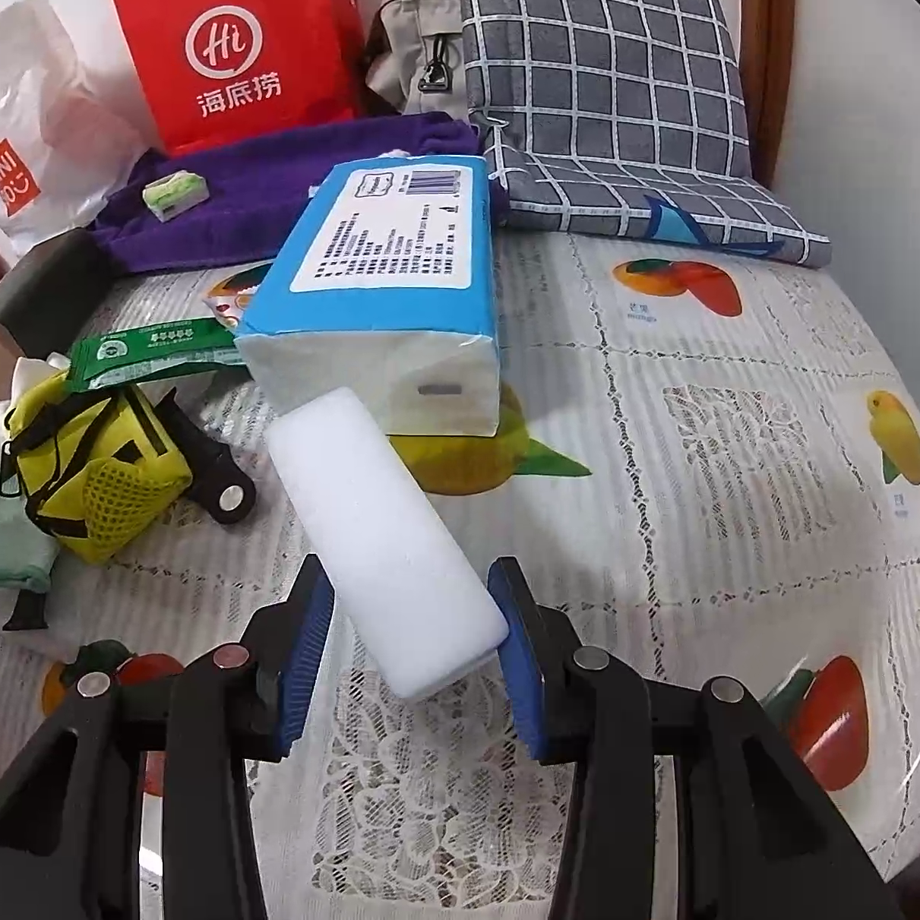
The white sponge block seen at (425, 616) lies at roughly 9.6 centimetres from the camera.
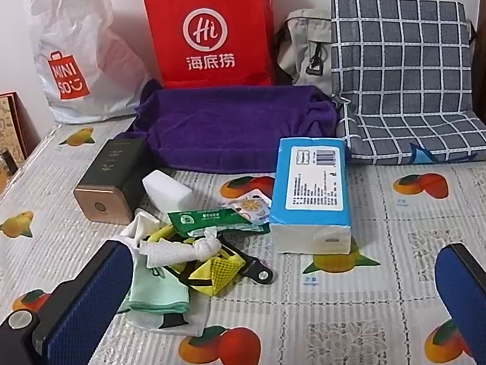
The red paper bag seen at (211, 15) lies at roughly 61.5 centimetres from the camera.
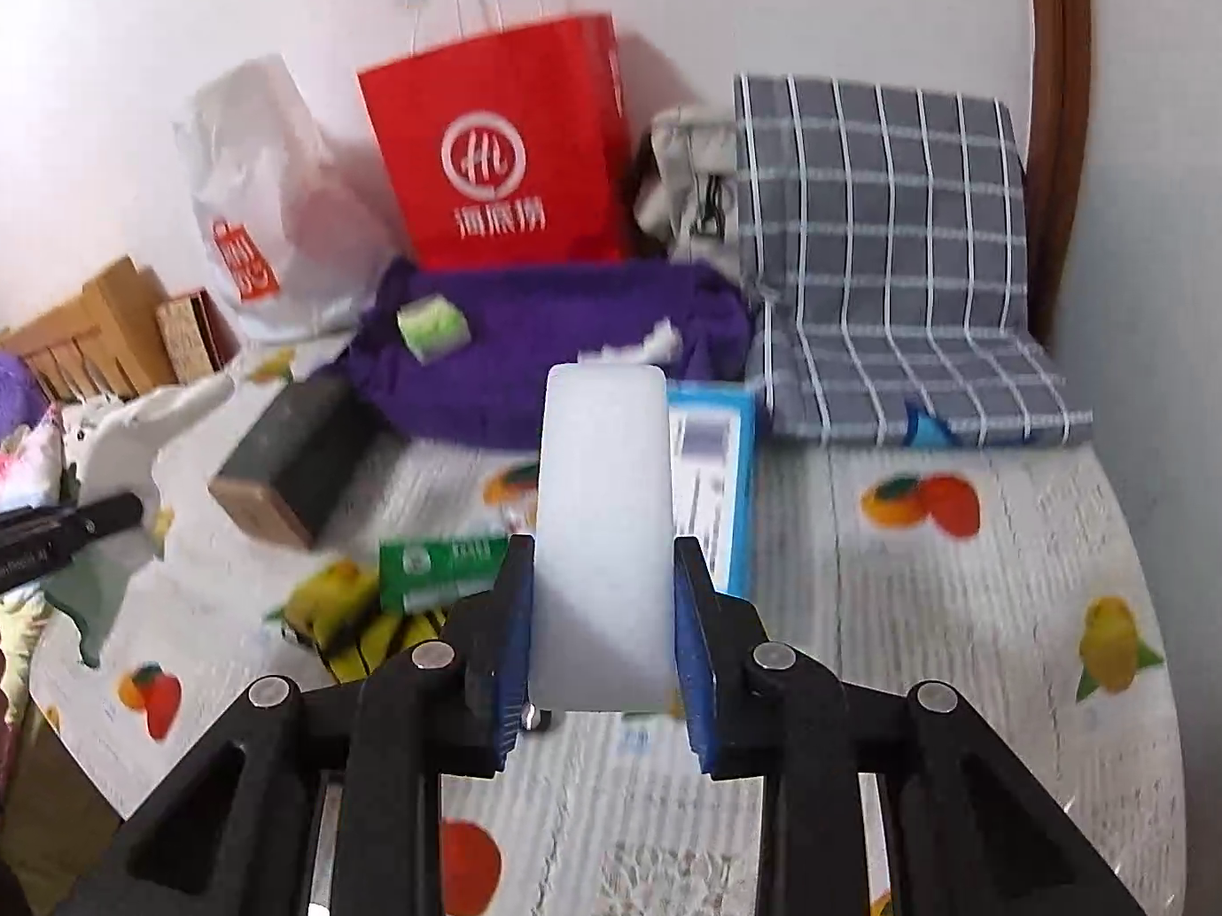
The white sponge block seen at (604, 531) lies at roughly 10.7 centimetres from the camera.
